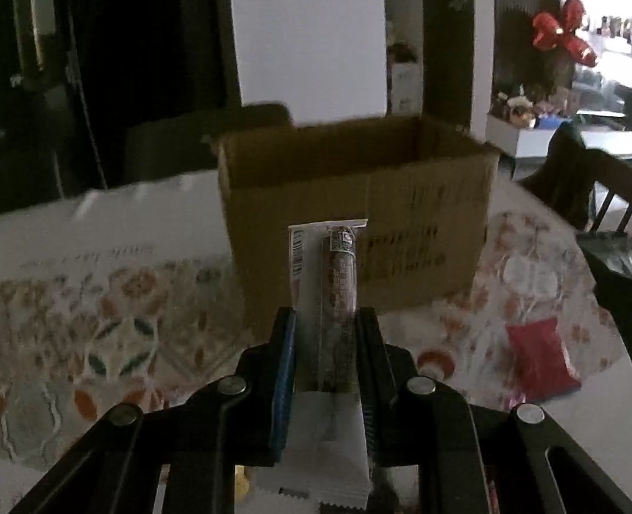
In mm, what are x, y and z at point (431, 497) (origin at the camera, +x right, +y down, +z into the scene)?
(19, 41, 48)

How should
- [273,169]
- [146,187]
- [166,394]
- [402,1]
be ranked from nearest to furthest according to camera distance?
[166,394] → [273,169] → [146,187] → [402,1]

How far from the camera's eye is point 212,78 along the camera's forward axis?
131.9 centimetres

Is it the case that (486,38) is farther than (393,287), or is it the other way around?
(486,38)

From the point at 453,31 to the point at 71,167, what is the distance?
2.90m

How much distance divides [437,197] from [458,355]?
0.451ft

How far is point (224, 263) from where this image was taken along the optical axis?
42.6 cm

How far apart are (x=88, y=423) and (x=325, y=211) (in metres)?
0.27

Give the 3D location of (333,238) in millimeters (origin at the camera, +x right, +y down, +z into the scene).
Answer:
(7, -7, 136)

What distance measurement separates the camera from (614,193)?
0.47 metres

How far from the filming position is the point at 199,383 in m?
0.29

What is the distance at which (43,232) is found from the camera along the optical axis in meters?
0.53

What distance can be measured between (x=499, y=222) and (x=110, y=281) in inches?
20.68

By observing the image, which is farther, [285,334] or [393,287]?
[393,287]

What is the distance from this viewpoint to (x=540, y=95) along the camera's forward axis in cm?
204.3

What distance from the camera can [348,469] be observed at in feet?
0.29

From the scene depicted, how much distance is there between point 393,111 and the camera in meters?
3.31

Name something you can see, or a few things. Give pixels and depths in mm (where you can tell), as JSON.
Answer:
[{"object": "floral mat", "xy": [37, 344], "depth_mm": 314}, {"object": "clear-wrapped sausage stick", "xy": [339, 291]}, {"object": "red packet", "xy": [541, 359], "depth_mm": 249}, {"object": "desk", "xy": [594, 420], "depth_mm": 207}]
